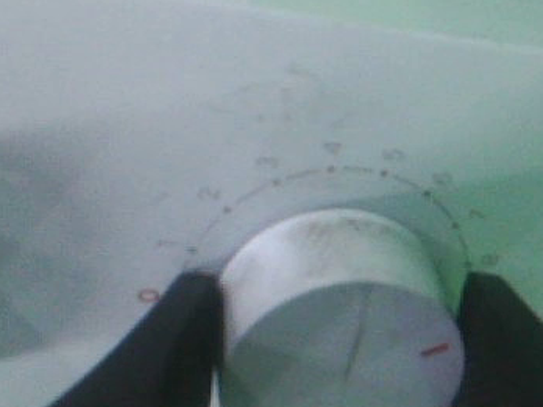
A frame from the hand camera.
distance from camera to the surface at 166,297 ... 11.1cm
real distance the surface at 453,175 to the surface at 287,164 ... 2.6cm
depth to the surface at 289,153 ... 11.4cm
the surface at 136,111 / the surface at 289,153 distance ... 2.2cm
